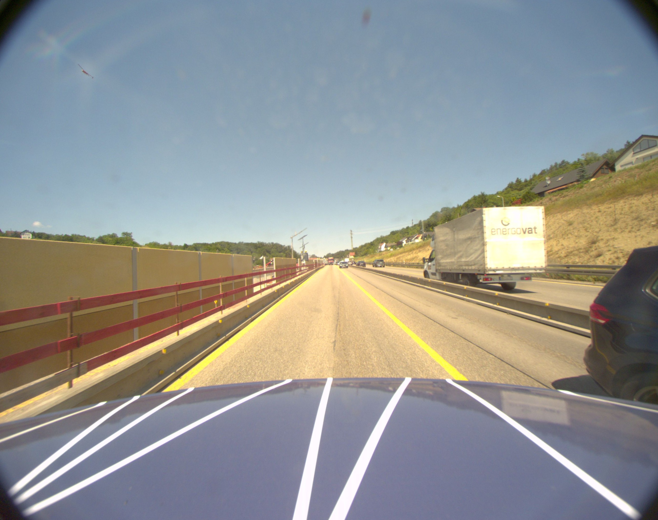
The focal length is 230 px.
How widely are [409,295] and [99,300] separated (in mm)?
12204

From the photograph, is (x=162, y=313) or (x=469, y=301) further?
(x=162, y=313)

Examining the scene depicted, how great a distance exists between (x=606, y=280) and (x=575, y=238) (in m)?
24.3

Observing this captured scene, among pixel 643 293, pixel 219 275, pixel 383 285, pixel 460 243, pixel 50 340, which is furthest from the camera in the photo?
pixel 219 275

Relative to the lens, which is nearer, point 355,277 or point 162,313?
point 162,313

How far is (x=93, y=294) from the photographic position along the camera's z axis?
27.5 ft

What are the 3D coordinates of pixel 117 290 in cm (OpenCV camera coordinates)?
(-858, 113, 931)

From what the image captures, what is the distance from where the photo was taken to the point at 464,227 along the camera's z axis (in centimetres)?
995

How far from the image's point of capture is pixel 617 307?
87.8 inches

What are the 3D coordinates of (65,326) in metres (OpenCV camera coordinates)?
(-3.32, 0.80, 2.90)

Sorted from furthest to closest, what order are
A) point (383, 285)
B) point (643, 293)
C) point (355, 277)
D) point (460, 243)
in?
point (355, 277) → point (383, 285) → point (460, 243) → point (643, 293)

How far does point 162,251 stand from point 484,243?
14809 mm

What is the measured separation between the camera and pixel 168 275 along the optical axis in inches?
481

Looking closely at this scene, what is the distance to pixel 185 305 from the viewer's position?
13.4 metres

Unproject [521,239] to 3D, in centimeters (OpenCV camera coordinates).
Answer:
(645, -78, 779)

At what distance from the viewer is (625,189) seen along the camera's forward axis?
1968 cm

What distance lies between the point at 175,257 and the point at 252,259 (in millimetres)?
12358

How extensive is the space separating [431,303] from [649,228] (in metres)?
17.9

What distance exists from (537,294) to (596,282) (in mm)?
542

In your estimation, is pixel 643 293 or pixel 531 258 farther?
pixel 531 258

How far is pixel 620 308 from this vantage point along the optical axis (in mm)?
2255

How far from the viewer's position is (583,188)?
33.0m

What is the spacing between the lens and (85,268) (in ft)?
26.8
